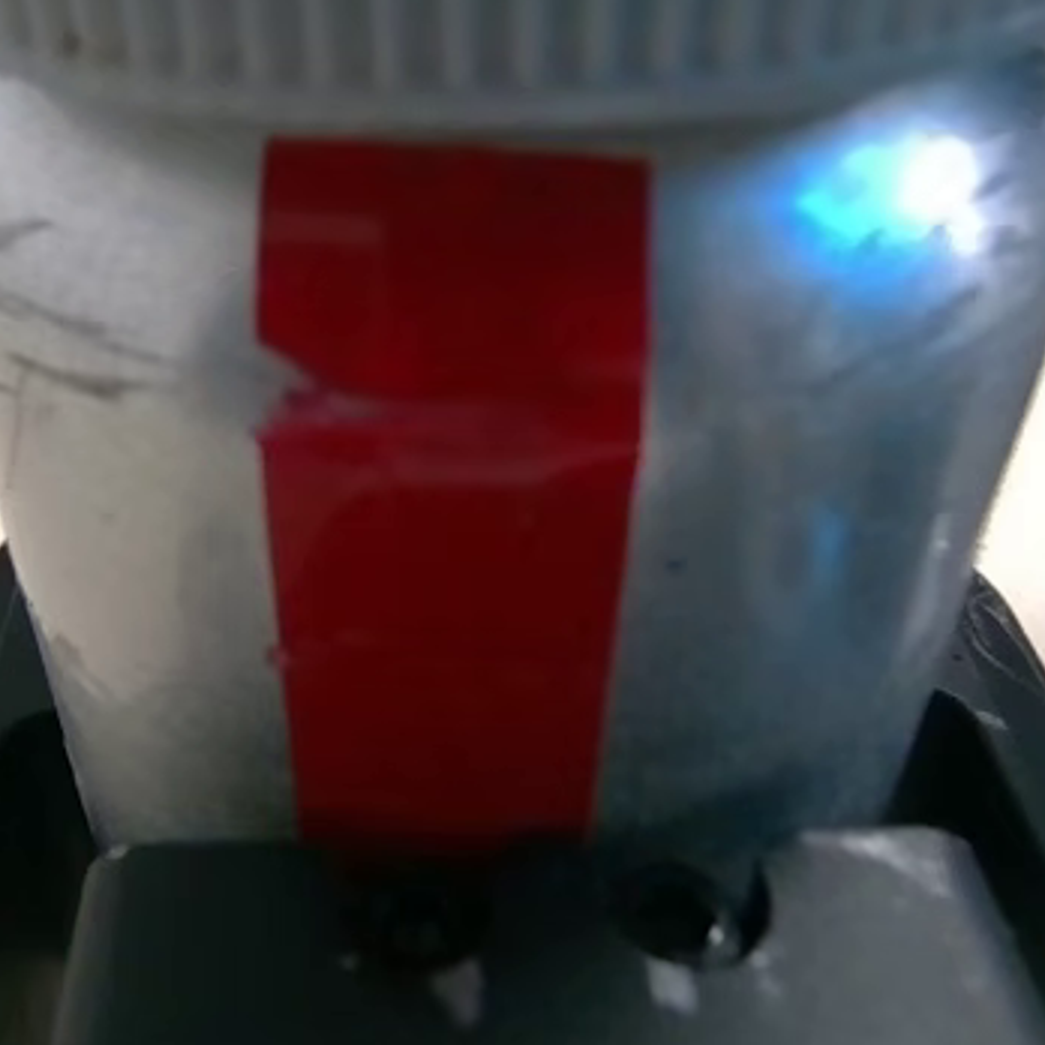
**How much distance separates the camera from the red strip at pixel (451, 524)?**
2.2 in

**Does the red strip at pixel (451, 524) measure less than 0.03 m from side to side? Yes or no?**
yes

